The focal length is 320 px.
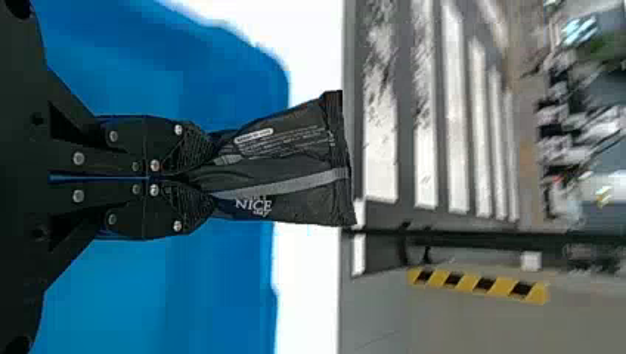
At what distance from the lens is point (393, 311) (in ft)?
6.567

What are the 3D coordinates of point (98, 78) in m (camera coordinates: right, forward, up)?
(-0.164, 0.237, 0.072)

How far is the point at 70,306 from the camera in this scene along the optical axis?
0.698 feet

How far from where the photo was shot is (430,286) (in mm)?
2063

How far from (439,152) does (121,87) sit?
2.874 meters

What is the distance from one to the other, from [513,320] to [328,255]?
1825 millimetres

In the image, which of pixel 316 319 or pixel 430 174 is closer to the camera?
pixel 316 319

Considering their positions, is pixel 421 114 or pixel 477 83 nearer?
pixel 421 114

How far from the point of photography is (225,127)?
1.003 ft

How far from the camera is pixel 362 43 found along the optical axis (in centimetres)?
201.9

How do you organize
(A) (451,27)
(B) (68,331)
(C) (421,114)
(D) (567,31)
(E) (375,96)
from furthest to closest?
(D) (567,31) → (A) (451,27) → (C) (421,114) → (E) (375,96) → (B) (68,331)

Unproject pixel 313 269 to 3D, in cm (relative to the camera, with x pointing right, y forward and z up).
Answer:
(-0.5, 40.2, -11.7)

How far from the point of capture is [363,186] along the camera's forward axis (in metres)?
1.887

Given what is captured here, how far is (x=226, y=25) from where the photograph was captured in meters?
0.247

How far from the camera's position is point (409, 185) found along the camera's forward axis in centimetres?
235.0

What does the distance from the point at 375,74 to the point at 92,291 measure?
2.110m

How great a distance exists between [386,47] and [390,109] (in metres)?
0.445

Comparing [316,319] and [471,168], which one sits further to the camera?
[471,168]

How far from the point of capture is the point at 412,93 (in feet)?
8.268

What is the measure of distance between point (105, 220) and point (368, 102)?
1.998 m

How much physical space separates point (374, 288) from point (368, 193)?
21.70 inches

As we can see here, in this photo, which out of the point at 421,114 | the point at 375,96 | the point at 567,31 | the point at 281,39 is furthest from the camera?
the point at 567,31

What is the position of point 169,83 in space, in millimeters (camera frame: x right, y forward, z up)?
(-129, 278, 81)
